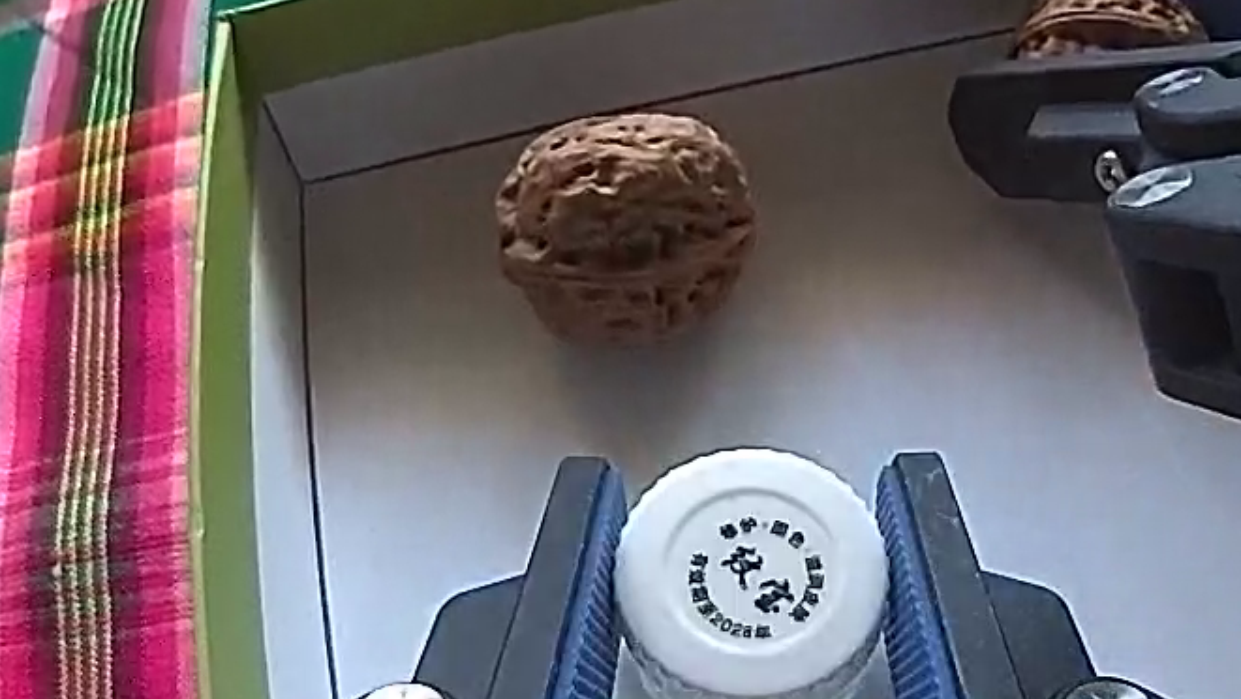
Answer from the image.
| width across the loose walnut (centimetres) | 3.2 |
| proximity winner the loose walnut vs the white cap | white cap |
